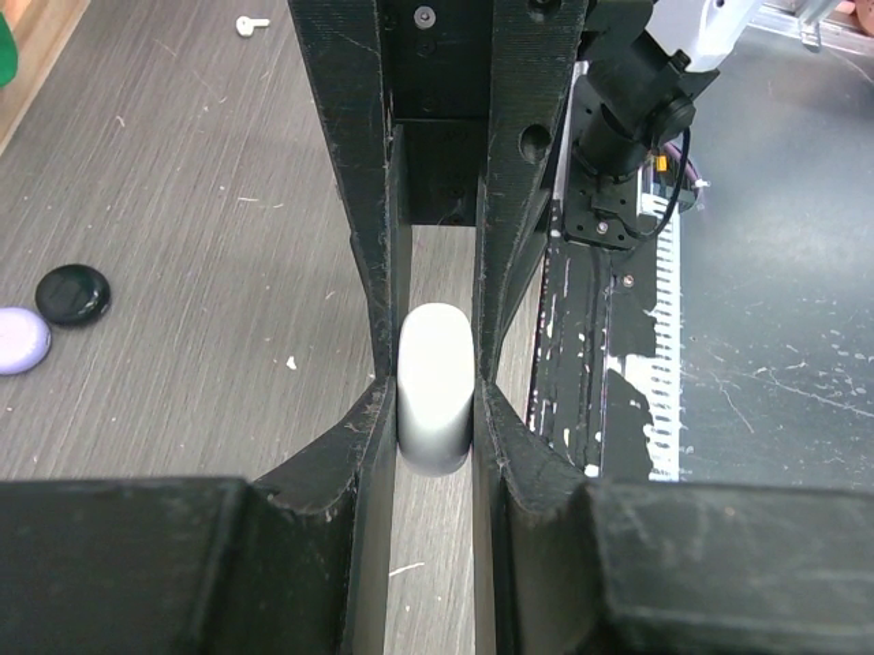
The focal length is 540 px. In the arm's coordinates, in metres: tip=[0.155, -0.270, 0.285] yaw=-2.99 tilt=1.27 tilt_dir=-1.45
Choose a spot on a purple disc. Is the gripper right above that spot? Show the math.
Purple disc: at (25, 335)
Where the gripper would land: (429, 390)
Offset right in the image ≈ -0.265 m
Offset up in the image ≈ 0.096 m
Image right, in the arm's axes = (cos(yaw), sin(yaw)) = (cos(-2.99), sin(-2.99)) = (-0.989, -0.151)
Image up, in the arm's axes = (-sin(yaw), cos(yaw)) = (0.151, -0.989)
Move = offset right * image right + offset up * image up = -0.265 * (-0.989, -0.151) + 0.096 * (0.151, -0.989) = (0.277, -0.055) m
New position = tip + move = (0.155, -0.270) + (0.277, -0.055) = (0.432, -0.325) m
Length of the move = sqrt(0.277^2 + (-0.055)^2) = 0.282 m
Lined up (within 0.02 m)? 0.282 >= 0.02, so no
